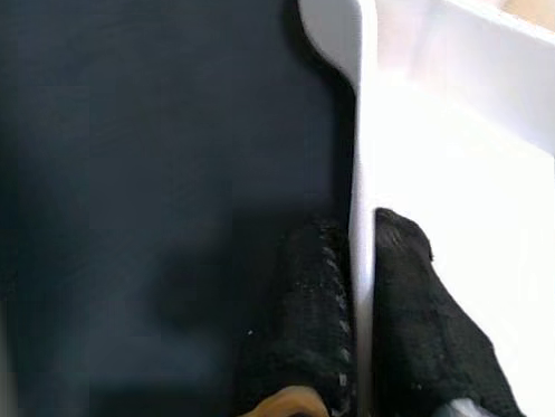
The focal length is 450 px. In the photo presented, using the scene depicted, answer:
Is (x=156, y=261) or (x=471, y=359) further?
(x=156, y=261)

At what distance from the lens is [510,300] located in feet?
0.451

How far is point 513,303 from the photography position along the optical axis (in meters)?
0.137

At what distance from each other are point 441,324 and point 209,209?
0.300 ft

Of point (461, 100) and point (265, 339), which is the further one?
point (461, 100)

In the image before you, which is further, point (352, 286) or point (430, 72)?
point (430, 72)

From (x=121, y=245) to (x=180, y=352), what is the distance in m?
0.036

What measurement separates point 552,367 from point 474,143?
76 mm

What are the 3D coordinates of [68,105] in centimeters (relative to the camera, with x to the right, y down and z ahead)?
(-6.7, -3.3, 14.9)

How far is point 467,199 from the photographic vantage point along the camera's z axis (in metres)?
0.148

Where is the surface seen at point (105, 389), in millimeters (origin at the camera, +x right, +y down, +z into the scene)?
(-47, 49, 126)

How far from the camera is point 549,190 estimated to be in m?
0.153

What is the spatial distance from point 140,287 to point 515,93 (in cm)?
13.4

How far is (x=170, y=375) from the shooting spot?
12.7 centimetres

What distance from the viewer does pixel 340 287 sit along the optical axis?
6.6 centimetres

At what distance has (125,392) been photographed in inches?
4.92

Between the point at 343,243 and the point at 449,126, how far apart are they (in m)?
0.102

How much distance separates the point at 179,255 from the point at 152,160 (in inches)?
1.32

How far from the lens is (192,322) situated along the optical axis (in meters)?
0.131

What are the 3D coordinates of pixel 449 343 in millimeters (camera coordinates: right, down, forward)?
(23, 18, 59)

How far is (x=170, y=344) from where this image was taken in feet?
0.425
